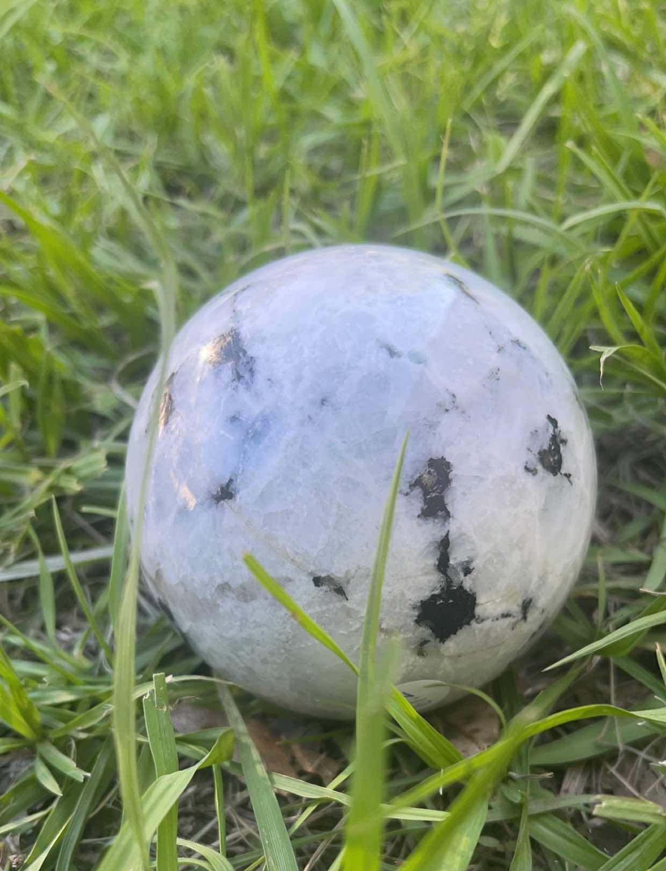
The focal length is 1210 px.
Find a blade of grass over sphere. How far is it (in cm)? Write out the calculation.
Pixel: (377, 582)
Opposite edges: (356, 725), (406, 436)
Span in pixels = √((406 − 356)² + (725 − 436)²) = 293 px
Real span ≈ 4.0 cm
Distance = focal length × real span / span in pixels = 1210 × 4.0 / 293 = 16.5 cm
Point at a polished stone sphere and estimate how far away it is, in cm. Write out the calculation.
Pixel: (328, 468)
Opposite edges: (130, 517), (590, 433)
Span in pixels = √((590 − 130)² + (517 − 433)²) = 468 px
Real span ≈ 7.2 cm
Distance = focal length × real span / span in pixels = 1210 × 7.2 / 468 = 18.6 cm
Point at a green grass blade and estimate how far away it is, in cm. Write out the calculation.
Pixel: (78, 583)
Opposite edges: (51, 497), (109, 659)
Span in pixels = √((109 − 51)² + (659 − 497)²) = 172 px
Real span ≈ 3.0 cm
Distance = focal length × real span / span in pixels = 1210 × 3.0 / 172 = 21.1 cm
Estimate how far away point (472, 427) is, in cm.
18.2
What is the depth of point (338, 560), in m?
0.178
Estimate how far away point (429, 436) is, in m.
0.180
